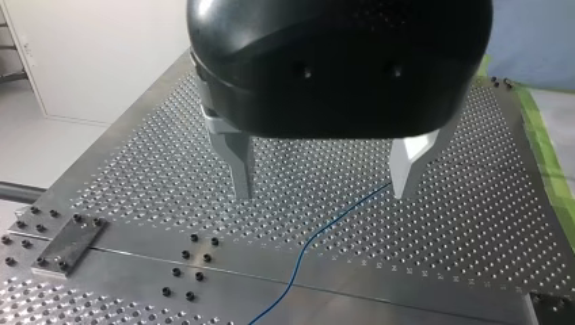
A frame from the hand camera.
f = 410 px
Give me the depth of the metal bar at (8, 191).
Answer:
67.3 centimeters
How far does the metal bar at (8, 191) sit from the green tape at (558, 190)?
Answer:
91.1 centimeters
